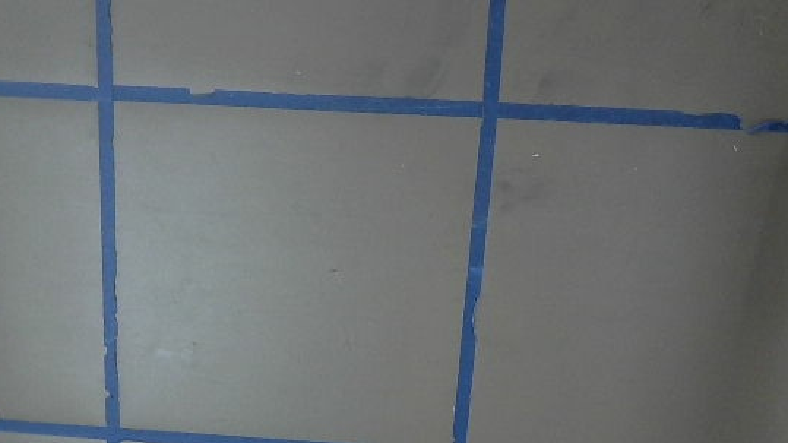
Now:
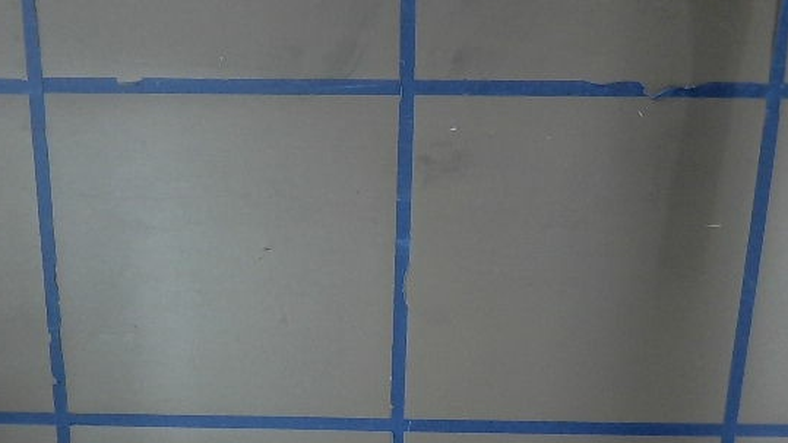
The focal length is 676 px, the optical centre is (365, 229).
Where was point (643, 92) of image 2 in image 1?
[739, 125]
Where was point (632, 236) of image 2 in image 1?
[717, 274]
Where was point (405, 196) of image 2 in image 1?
[481, 223]
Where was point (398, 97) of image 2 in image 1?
[480, 119]
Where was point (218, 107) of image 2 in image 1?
[292, 123]
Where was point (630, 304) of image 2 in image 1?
[711, 345]
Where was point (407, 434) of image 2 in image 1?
out of view
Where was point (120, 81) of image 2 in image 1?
[193, 92]
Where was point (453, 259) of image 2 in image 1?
[528, 290]
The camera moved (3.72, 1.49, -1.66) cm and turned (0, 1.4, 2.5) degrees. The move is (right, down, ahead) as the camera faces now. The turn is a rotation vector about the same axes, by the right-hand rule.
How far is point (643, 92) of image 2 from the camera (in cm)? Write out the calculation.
In image 1: (739, 125)
Lens distortion: small
Without the rotation = (739, 125) rotated by (0, -1.4, -2.5) degrees = (713, 111)
Parallax in x = 713 − 643 = 70 px
Pixels from centre = 713 − 365 = 348 px
Depth = (focal length × move right − pixels from centre × move ahead) / parallax = (676 × 3.72 − 348 × (-1.66)) / 70 = (2514.72 − (-577.68)) / 70 = 3092.4 / 70 = 44.2 cm
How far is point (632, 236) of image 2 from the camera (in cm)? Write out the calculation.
In image 1: (717, 274)
Lens distortion: small
Without the rotation = (717, 274) rotated by (0, -1.4, -2.5) degrees = (698, 259)
Parallax in x = 698 − 632 = 66 px
Pixels from centre = 698 − 365 = 333 px
Depth = (focal length × move right − pixels from centre × move ahead) / parallax = (676 × 3.72 − 333 × (-1.66)) / 66 = (2514.72 − (-552.78)) / 66 = 3067.5 / 66 = 46.5 cm
